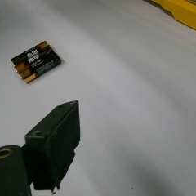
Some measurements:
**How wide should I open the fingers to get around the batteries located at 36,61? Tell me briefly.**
Looks like 4.9 cm.

